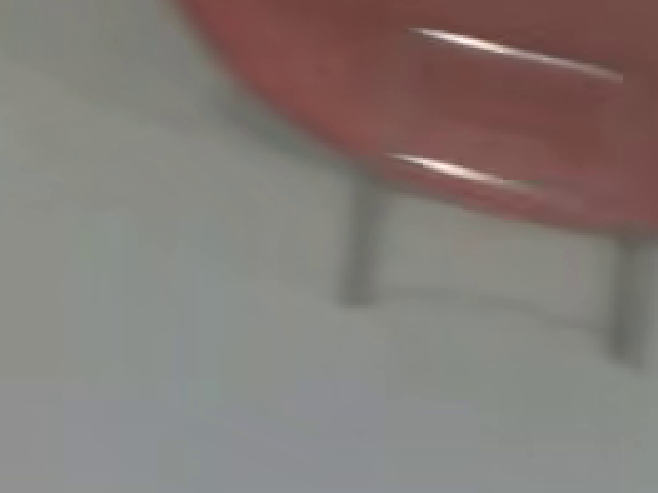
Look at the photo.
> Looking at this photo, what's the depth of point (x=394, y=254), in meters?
About 0.482 m
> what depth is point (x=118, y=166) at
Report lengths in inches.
About 19.6 in
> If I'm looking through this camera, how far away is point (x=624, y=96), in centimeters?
About 45.7 cm
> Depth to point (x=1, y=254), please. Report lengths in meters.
About 0.486 m
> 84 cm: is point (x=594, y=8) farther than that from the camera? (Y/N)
N
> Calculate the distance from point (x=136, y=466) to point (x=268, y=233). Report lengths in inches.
About 3.4 in
